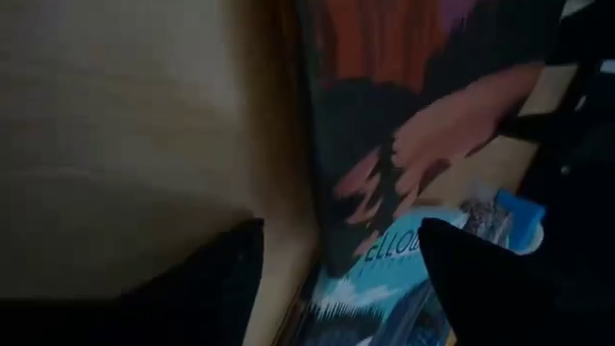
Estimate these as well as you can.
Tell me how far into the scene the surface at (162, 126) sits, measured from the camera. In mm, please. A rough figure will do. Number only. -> 69
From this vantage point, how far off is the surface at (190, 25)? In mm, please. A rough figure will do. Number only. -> 65
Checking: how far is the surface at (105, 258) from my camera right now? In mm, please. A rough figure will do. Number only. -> 72
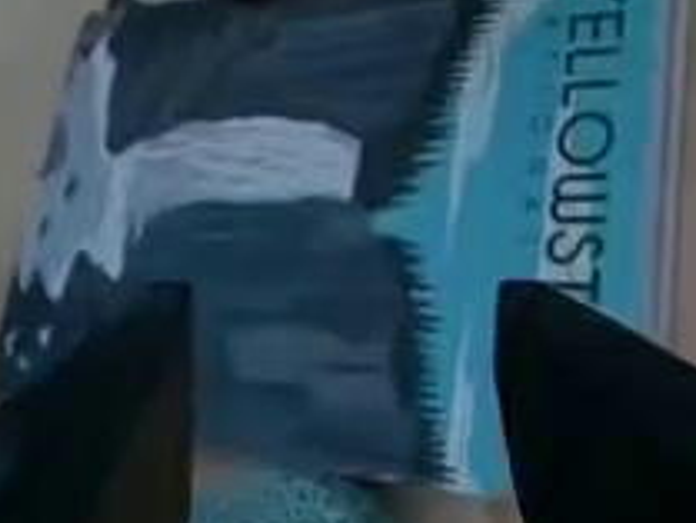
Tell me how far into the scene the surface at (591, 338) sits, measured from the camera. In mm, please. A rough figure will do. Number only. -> 93
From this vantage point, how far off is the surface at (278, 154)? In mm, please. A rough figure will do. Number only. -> 358
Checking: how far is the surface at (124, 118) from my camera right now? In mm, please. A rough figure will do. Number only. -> 396
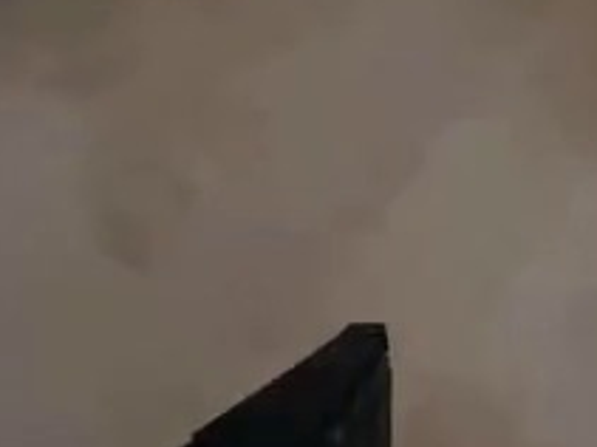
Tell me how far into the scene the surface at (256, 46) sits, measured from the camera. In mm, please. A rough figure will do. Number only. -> 285
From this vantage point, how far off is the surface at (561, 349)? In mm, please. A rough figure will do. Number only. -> 260
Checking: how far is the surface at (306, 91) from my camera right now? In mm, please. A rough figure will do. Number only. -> 281
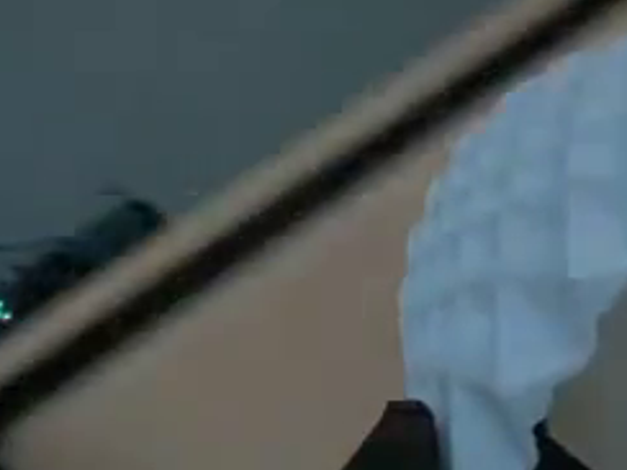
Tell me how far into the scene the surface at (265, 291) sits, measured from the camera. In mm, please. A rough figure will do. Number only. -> 287
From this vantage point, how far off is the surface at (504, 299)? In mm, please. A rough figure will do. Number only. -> 86
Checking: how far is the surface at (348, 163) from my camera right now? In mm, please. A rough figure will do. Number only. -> 309
